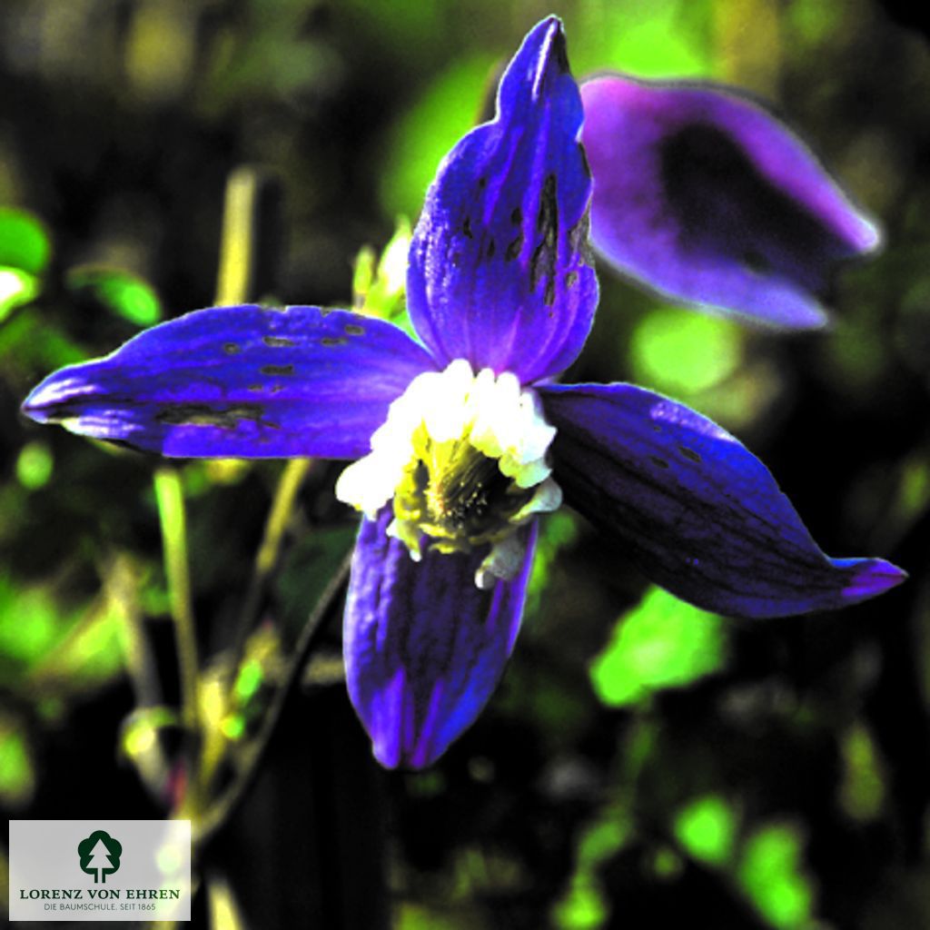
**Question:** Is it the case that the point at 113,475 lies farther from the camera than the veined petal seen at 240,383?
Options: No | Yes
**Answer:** Yes

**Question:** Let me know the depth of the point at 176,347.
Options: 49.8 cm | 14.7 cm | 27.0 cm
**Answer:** 14.7 cm

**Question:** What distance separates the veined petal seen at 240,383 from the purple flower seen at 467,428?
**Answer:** 1.9 cm.

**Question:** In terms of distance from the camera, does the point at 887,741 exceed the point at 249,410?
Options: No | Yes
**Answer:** Yes

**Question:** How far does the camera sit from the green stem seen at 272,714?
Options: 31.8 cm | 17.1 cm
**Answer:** 17.1 cm

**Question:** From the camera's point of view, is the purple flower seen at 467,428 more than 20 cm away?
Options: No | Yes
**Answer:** No

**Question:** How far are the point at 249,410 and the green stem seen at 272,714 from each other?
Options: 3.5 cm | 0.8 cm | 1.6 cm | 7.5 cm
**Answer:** 3.5 cm

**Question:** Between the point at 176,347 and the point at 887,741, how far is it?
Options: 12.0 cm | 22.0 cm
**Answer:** 12.0 cm

